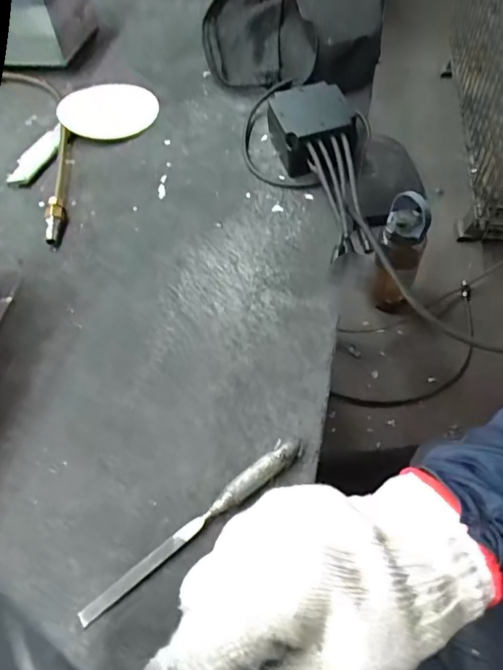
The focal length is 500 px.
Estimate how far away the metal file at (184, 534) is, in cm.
33.1
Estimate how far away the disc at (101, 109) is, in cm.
59.3
